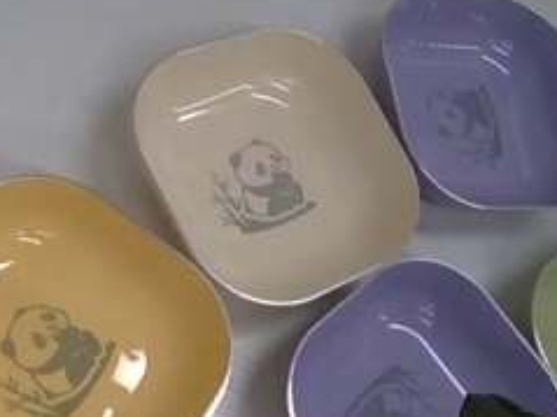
Question: Is the cream plate located at (278, 166) too wide to go between the gripper's fingers at their full opening of 0.2 m? (yes/no)
Answer: no

Question: On the screen, to get to the purple plate located at (388, 369), which vertical direction does the cream plate located at (278, 166) need to take?
Answer: down

Question: The purple plate located at (388, 369) doesn't move. Which way, right or left, does the cream plate located at (278, 166) need to travel in the image to reach it?
Answer: right

Question: Which horizontal direction should the yellow-orange plate located at (57, 345) be moved so that it is in the centre of the image, not off to one side?
Answer: right

Question: Image-space vertical direction needed to move the yellow-orange plate located at (57, 345) onto the cream plate located at (278, 166): up or down?
Answer: up

